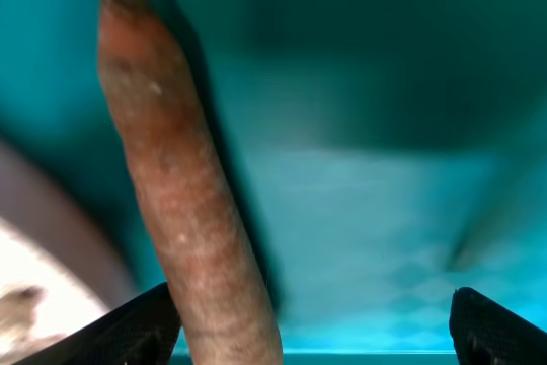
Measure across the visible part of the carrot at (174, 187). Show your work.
True span ≈ 1.9 cm
Edge pixels: (138, 200), (222, 171)
Apparent span = √((222 - 138)² + (200 - 171)²) = 89 px
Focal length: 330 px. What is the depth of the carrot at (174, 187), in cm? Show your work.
Depth = focal length × true span / apparent span = 330 × 1.9 / 89 = 7.0 cm
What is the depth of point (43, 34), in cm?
6.5
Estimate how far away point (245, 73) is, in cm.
6.8
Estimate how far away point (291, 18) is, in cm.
6.1
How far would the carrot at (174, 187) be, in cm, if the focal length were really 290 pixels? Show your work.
Depth = focal length × true span / apparent span = 290 × 1.9 / 89 = 6.2 cm
